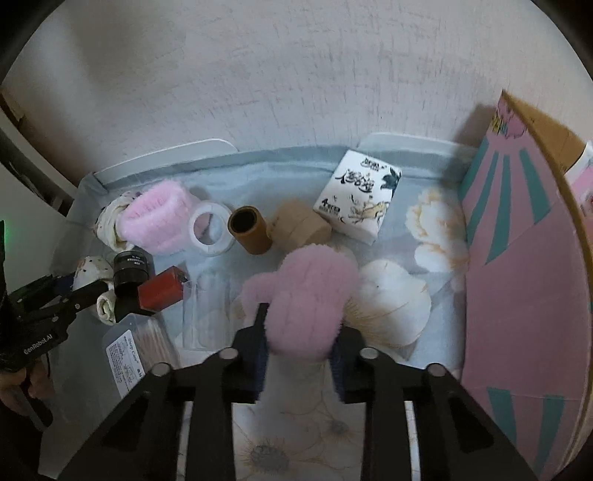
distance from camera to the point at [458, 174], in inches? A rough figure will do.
6 in.
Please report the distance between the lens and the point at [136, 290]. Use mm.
154 mm.
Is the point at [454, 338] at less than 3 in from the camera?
No.
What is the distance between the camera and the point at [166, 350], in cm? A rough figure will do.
15 cm.
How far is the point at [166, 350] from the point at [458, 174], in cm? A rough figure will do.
28 cm.
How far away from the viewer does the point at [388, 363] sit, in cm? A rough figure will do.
7 cm.
